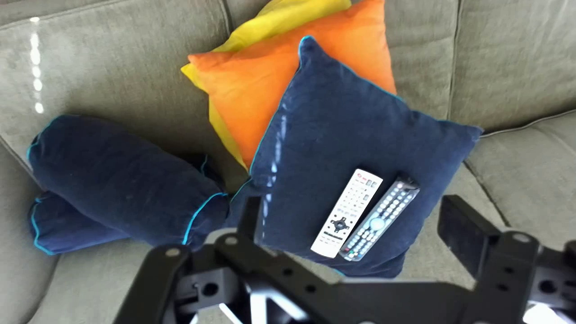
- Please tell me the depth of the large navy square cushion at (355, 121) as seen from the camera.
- 0.57 m.
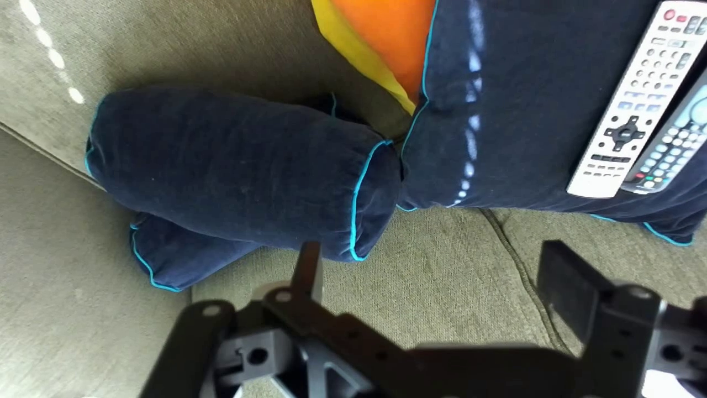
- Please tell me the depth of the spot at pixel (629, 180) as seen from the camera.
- 0.43 m.
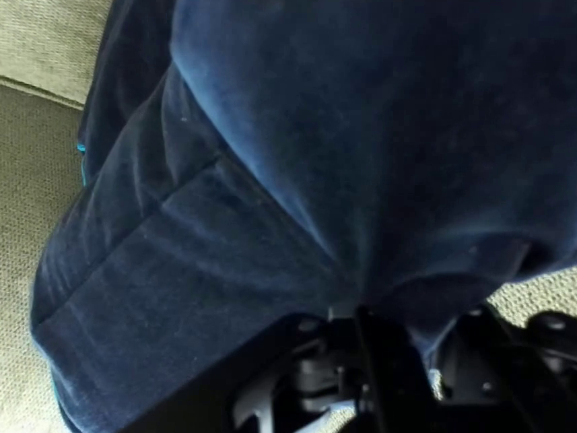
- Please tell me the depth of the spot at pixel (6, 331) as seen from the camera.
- 0.40 m.
